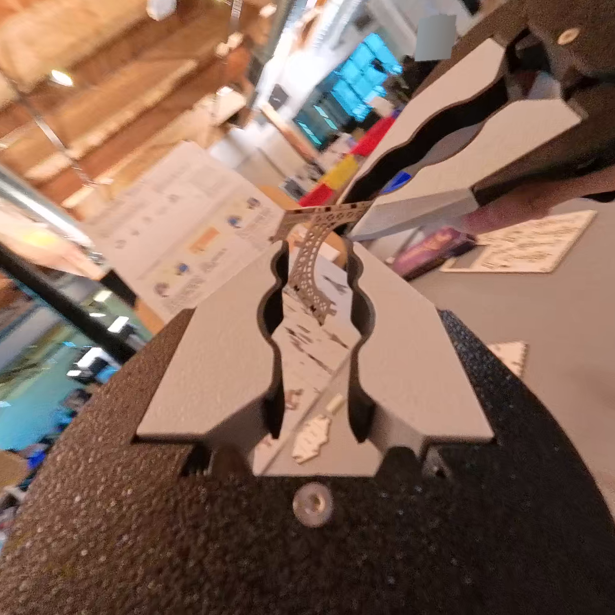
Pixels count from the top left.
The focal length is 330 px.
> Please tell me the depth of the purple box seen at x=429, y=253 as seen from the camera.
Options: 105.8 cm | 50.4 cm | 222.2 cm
50.4 cm
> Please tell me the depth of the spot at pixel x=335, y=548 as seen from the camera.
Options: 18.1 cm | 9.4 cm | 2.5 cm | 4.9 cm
4.9 cm
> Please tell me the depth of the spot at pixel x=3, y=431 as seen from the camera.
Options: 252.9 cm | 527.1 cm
527.1 cm
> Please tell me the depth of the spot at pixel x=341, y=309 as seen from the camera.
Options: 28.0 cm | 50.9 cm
50.9 cm
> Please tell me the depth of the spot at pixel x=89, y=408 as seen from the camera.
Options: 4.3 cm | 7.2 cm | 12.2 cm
7.2 cm
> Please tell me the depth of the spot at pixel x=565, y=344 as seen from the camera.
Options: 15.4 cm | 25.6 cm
25.6 cm
